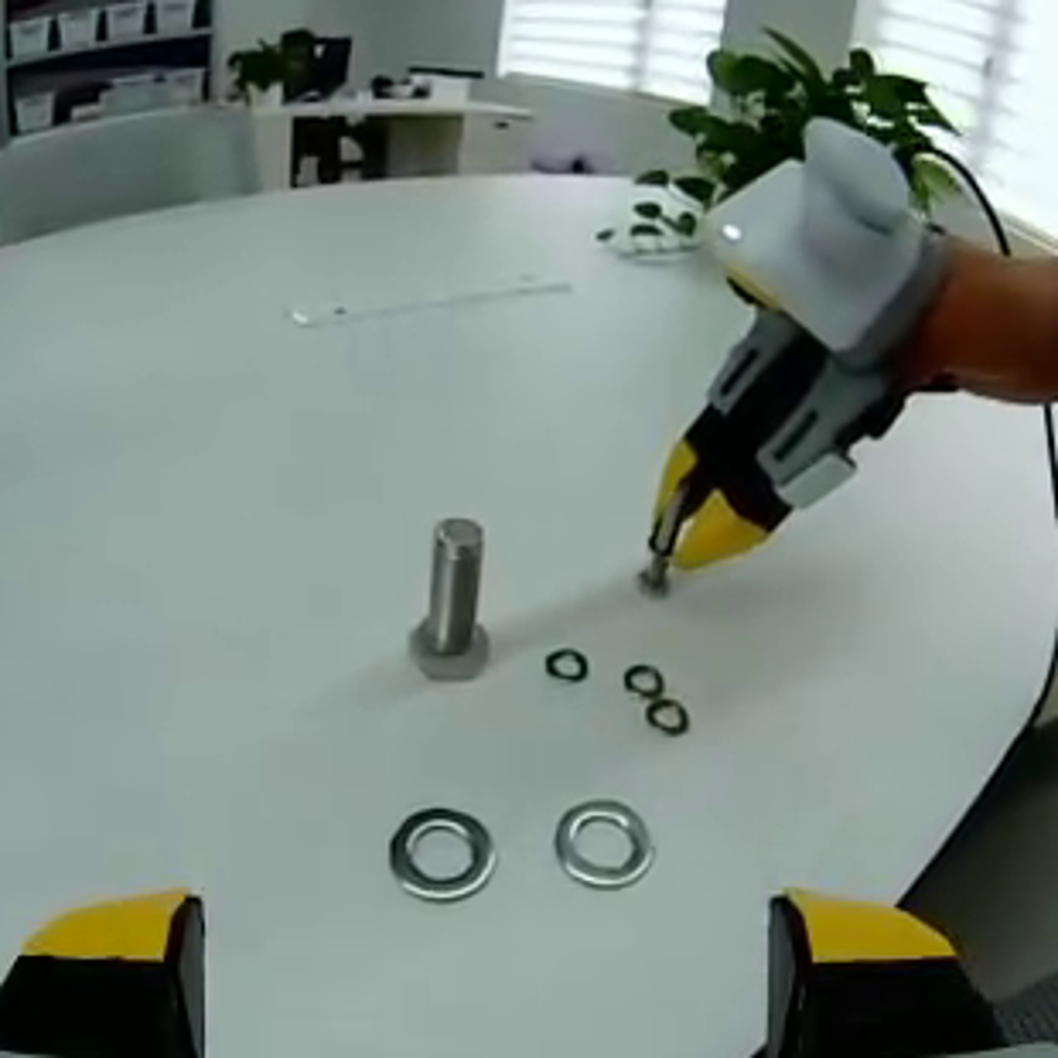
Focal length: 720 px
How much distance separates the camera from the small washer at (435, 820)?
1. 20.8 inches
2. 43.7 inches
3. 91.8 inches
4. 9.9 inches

4

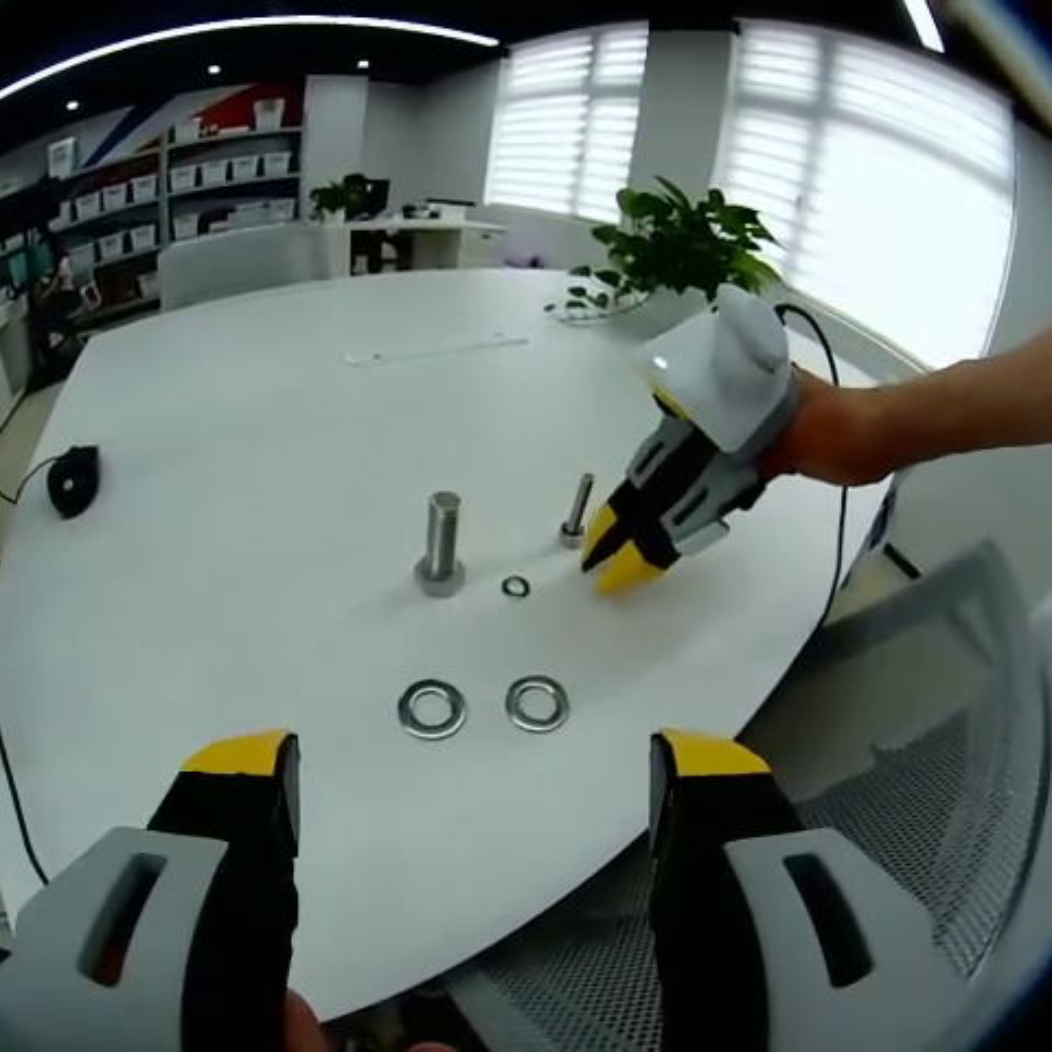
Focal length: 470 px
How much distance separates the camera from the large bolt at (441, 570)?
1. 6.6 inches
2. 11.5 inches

2

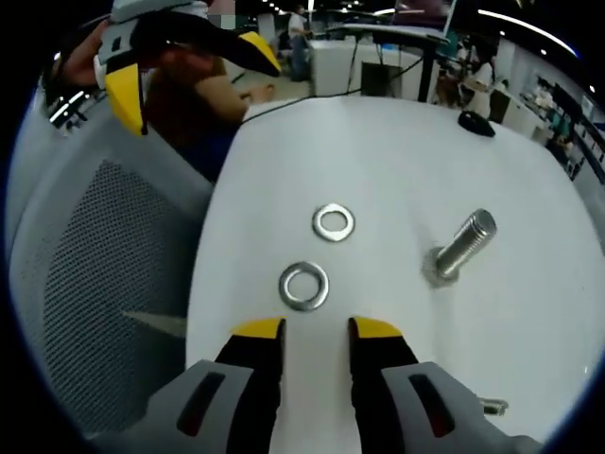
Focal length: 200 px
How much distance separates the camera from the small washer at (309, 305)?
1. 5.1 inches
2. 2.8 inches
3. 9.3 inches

1

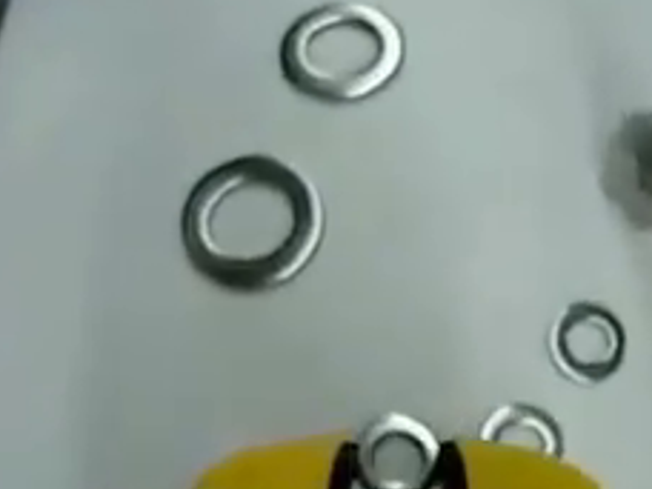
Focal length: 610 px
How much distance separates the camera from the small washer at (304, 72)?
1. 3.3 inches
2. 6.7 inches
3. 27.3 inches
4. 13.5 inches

2

